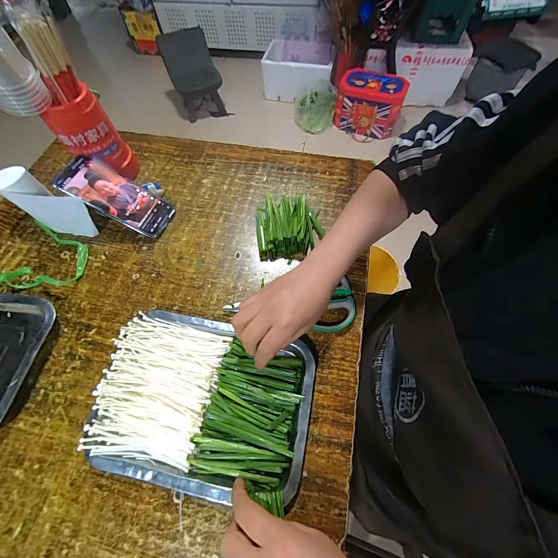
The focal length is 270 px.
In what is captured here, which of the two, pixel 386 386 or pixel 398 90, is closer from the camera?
pixel 386 386

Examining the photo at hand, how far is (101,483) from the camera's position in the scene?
0.303 meters

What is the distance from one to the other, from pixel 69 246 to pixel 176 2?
167.6 cm

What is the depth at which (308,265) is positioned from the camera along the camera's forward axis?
335mm

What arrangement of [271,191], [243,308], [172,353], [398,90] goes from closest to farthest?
[243,308] < [172,353] < [271,191] < [398,90]

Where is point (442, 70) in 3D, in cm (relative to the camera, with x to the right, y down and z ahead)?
(82.3, -104.6, 134.9)

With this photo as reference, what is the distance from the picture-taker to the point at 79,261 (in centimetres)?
43.2

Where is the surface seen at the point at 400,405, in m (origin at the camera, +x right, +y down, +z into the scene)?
(0.123, 0.128, 0.272)

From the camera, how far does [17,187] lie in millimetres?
427

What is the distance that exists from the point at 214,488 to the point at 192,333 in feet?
0.577

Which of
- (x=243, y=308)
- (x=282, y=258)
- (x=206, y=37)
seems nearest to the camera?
(x=243, y=308)

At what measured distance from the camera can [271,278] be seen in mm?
421

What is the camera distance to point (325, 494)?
0.971 ft

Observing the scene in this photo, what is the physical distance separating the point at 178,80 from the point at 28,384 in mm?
1561

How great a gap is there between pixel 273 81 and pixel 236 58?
315mm

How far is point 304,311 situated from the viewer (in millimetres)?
304

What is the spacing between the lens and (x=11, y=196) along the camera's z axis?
428 mm

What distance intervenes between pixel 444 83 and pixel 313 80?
0.685 m

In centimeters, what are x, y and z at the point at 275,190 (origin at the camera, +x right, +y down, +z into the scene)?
(-0.6, -16.6, 50.5)

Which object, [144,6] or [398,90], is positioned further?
[144,6]

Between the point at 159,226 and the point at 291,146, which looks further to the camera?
the point at 291,146

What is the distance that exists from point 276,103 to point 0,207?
1.551 m

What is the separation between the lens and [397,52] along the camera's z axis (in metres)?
1.269
